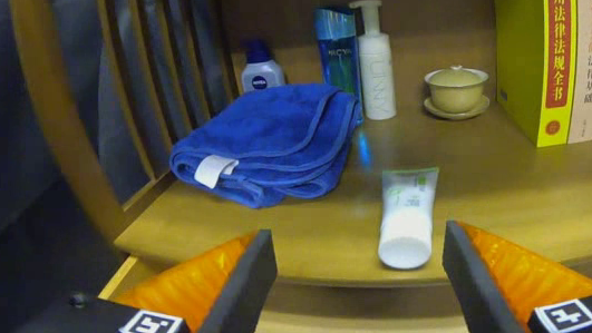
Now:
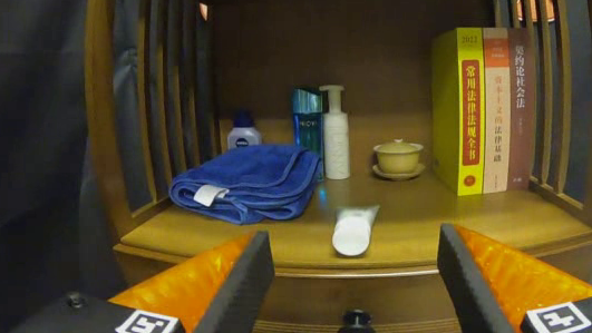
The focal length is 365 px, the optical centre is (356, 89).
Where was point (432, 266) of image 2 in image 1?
hidden
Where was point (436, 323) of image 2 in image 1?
hidden
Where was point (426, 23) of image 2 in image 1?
out of view
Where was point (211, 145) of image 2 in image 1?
[223, 89]
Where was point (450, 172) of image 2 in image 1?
[526, 112]
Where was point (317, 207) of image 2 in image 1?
[356, 171]
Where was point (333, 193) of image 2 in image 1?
[376, 141]
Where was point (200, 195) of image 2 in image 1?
[202, 172]
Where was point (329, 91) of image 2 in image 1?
[363, 8]
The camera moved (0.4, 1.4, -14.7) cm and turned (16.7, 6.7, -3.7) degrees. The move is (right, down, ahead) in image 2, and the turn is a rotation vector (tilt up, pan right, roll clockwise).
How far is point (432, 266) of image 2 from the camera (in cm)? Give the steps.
Match in image 1: hidden, so can't triangulate
Estimated depth ~ 30.9 cm
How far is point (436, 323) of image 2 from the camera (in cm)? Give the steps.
Match in image 1: hidden, so can't triangulate
Estimated depth ~ 30.8 cm
